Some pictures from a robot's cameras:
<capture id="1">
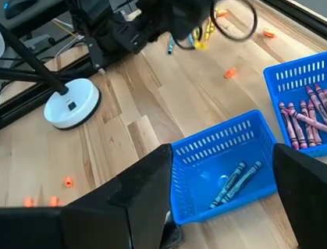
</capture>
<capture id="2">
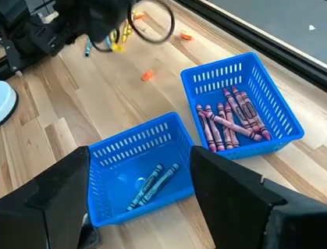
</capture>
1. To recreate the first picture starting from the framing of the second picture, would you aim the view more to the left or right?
left
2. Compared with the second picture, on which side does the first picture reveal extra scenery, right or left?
left
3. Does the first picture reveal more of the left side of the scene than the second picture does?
yes
